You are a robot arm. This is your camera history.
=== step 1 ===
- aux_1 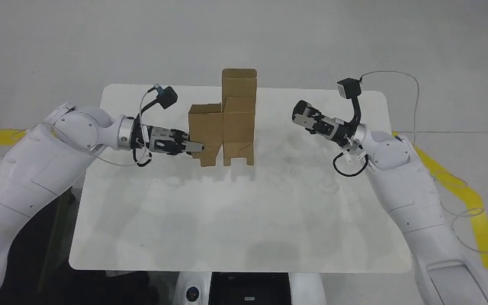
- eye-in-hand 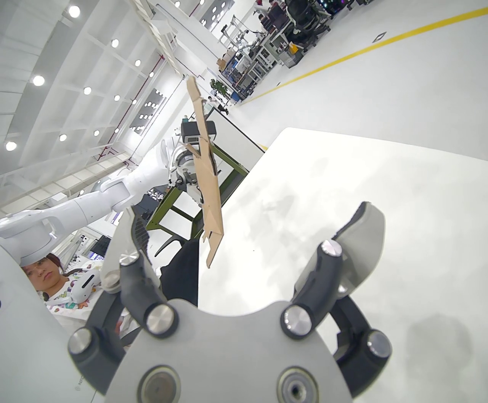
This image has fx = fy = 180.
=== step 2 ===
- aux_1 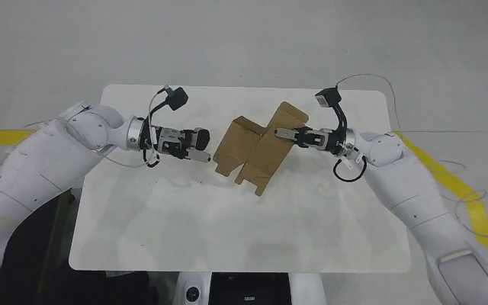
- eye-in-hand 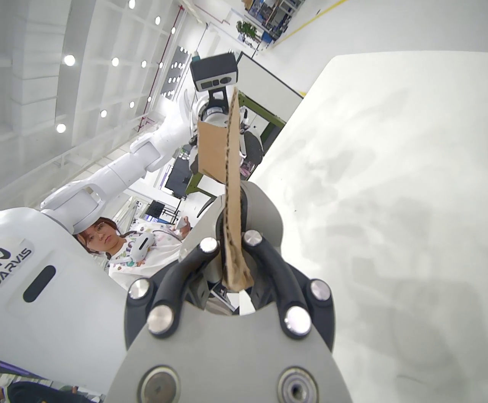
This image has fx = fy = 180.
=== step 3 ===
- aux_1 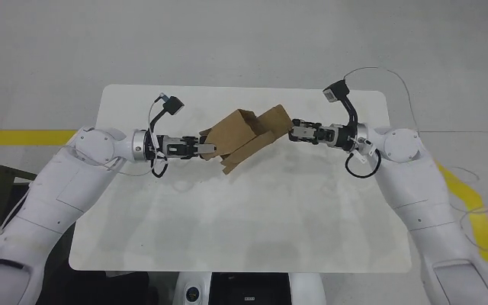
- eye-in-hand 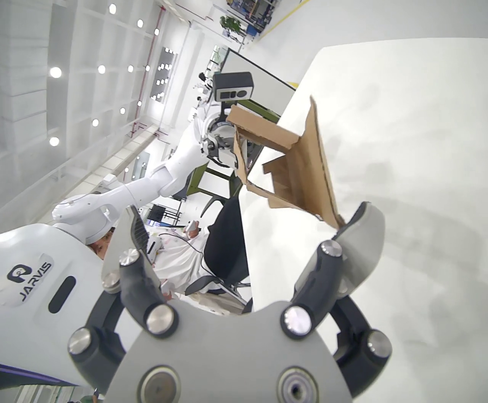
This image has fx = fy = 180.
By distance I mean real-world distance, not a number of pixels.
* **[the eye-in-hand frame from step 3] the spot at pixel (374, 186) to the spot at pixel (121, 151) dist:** 23.0 feet
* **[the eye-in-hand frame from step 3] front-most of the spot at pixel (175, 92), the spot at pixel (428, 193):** the spot at pixel (428, 193)
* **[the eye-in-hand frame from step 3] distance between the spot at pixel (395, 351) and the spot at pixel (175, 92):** 23.3 feet
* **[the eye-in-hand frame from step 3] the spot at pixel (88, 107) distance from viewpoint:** 14.2 feet
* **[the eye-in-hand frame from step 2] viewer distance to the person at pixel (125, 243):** 3.0 feet
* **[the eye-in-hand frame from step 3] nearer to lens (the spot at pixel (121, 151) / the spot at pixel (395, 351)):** the spot at pixel (395, 351)
